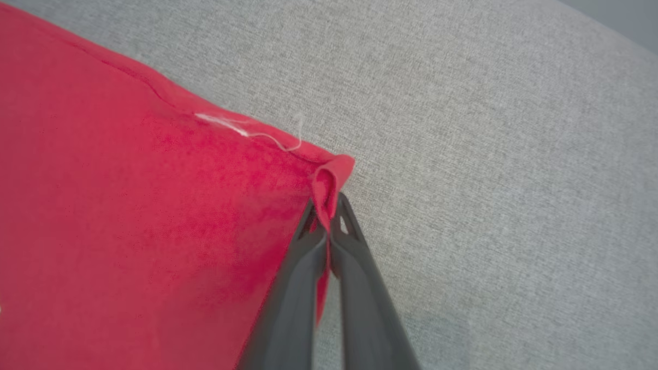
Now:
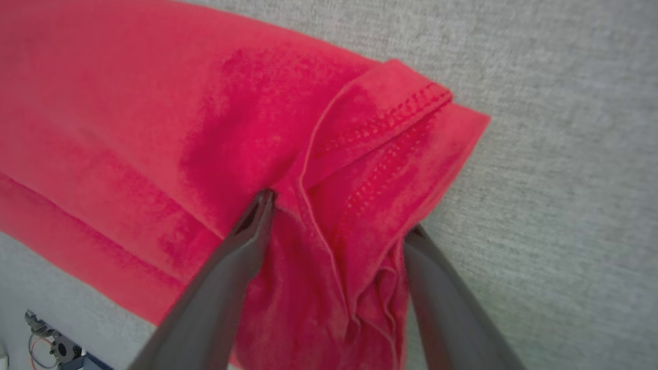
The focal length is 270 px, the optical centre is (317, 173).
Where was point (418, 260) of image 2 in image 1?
on the gripper
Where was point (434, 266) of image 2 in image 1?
on the gripper
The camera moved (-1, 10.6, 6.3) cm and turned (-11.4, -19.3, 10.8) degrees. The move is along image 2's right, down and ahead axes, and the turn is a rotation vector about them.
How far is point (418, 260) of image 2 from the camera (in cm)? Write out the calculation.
Same point in image 1: it moves with the camera, so can't triangulate
Estimated depth ≈ 7.8 cm
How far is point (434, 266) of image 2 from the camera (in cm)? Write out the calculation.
Same point in image 1: it moves with the camera, so can't triangulate
Estimated depth ≈ 7.4 cm
